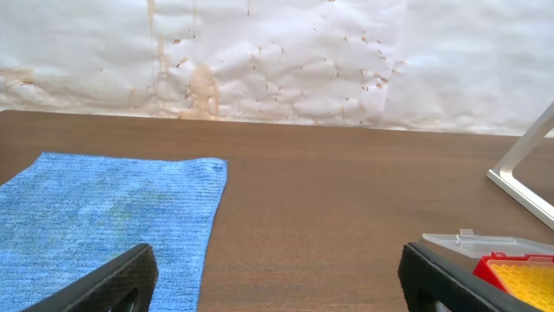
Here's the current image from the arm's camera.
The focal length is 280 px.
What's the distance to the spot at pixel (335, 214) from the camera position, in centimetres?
37.5
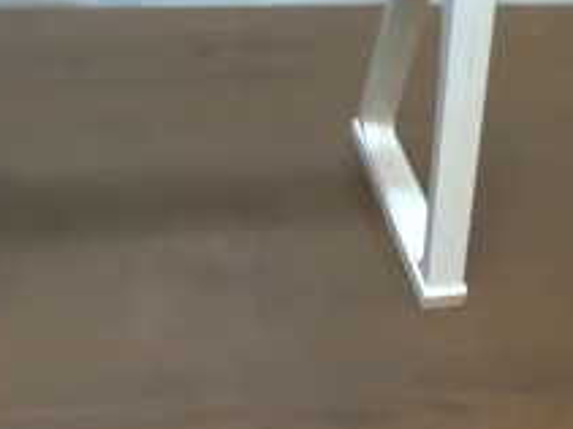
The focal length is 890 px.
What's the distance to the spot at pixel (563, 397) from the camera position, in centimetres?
44.8
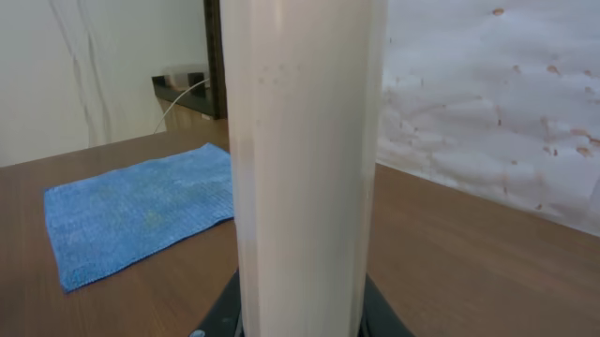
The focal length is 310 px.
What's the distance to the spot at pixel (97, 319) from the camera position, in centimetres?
27.9
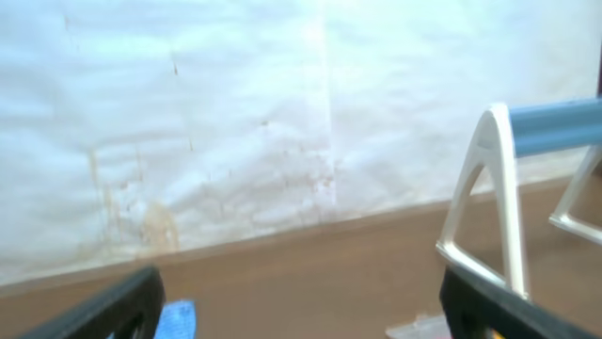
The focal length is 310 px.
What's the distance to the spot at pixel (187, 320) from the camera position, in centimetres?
45.6
